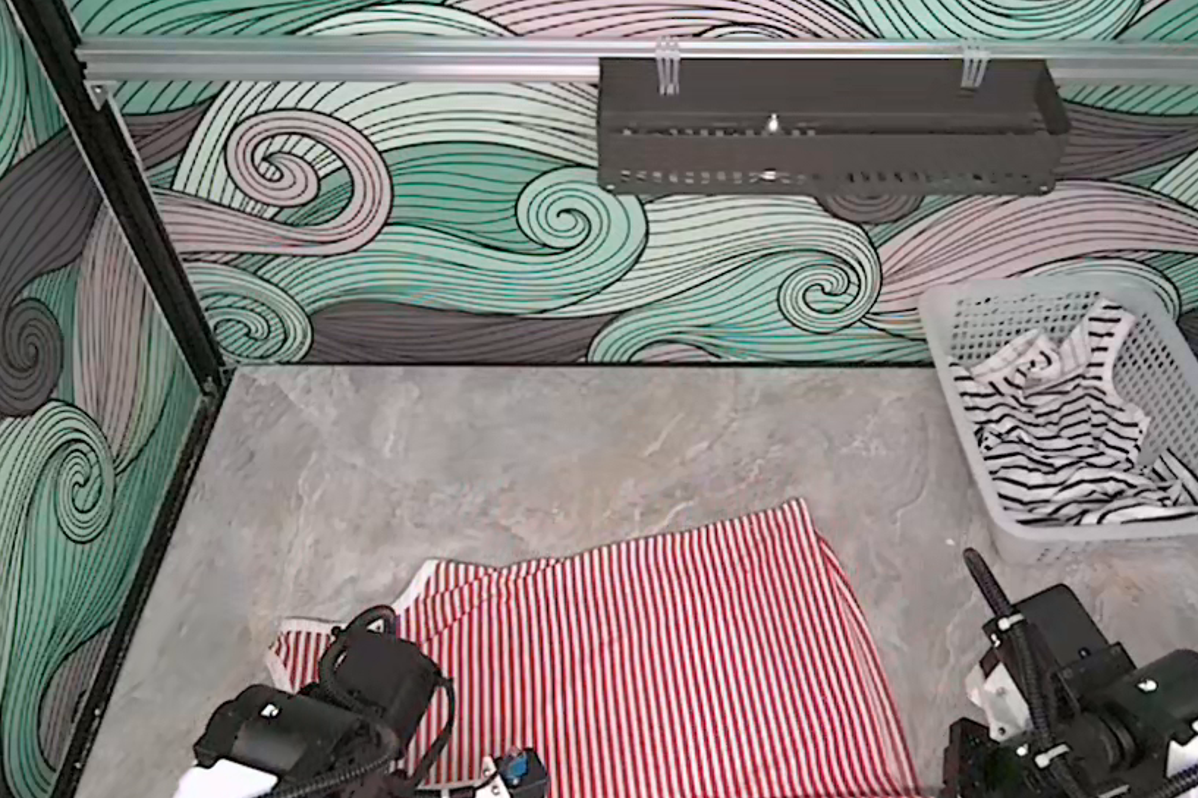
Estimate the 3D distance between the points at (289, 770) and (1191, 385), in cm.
94.0
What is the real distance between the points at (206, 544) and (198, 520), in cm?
2.9
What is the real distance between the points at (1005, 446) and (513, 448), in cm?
52.3
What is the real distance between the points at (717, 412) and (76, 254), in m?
0.660
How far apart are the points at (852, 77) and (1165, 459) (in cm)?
50.5
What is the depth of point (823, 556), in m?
1.064
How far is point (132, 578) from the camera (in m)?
1.108
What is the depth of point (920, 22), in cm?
96.4
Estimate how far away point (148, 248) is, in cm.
111.1
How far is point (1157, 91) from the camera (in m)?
1.011
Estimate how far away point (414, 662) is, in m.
0.675
